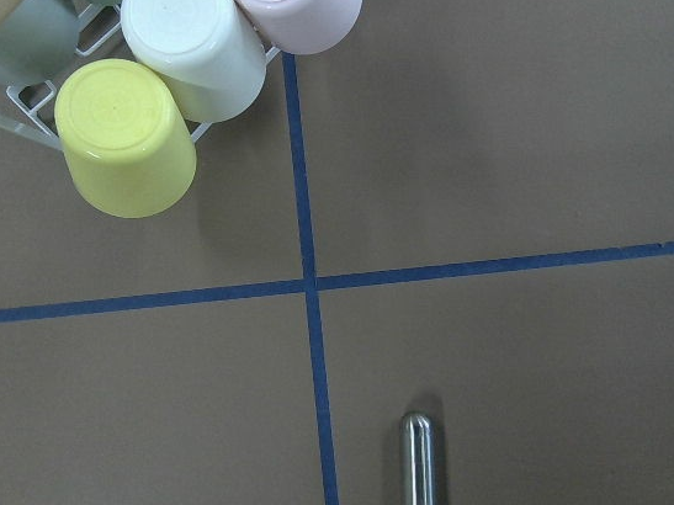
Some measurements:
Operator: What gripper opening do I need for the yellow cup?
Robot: Best guess: 6.3 cm.
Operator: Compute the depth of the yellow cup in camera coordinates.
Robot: Around 28.5 cm.
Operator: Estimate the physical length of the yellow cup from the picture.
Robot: I make the yellow cup about 9.2 cm.
